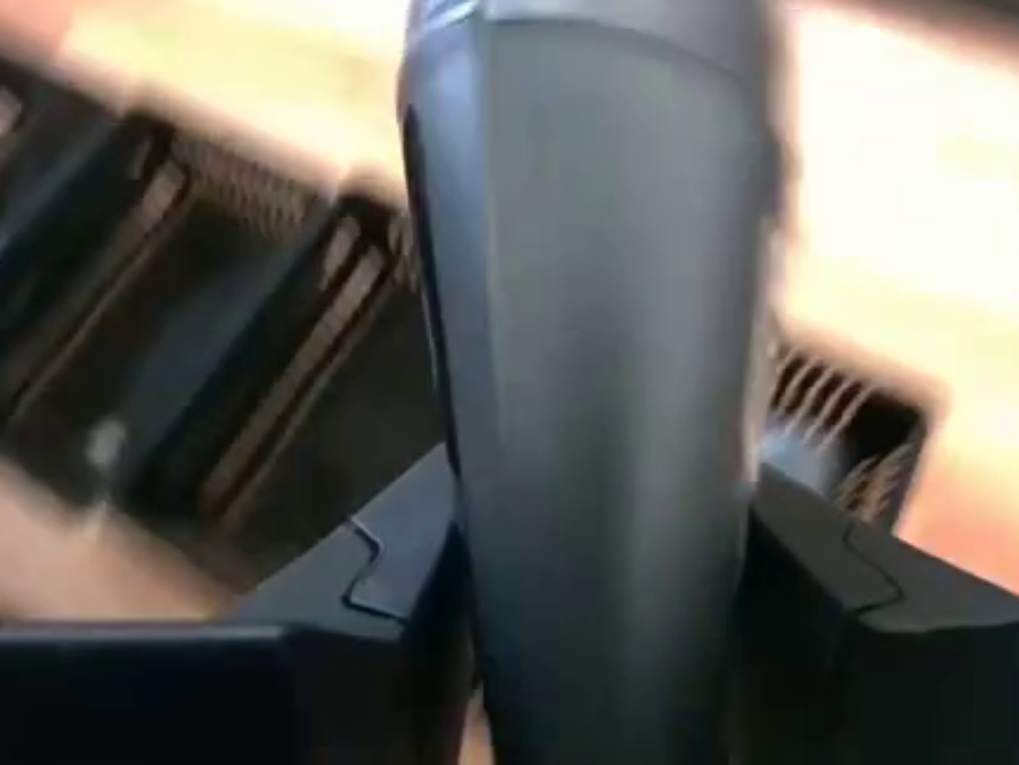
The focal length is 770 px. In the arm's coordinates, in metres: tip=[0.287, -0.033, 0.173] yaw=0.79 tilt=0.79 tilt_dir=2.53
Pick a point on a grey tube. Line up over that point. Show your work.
Grey tube: at (590, 270)
Going straight down, the gripper lands at: (593, 471)
Error right in the image ≈ 0.004 m
Error up in the image ≈ 0.001 m
Image right, in the arm's axes = (cos(yaw), sin(yaw)) = (cos(0.79), sin(0.79)) = (0.704, 0.710)
Image up, in the arm's axes = (-sin(yaw), cos(yaw)) = (-0.710, 0.704)
Move = error right × image right + error up × image up = 0.004 × (0.704, 0.710) + 0.001 × (-0.710, 0.704) = (0.002, 0.004) m
New position = tip + move = (0.287, -0.033) + (0.002, 0.004) = (0.289, -0.029) m
Length of the move = √(0.002² + 0.004²) = 0.004 m
Lined up already (within 0.02 m)? 0.004 < 0.02, so yes
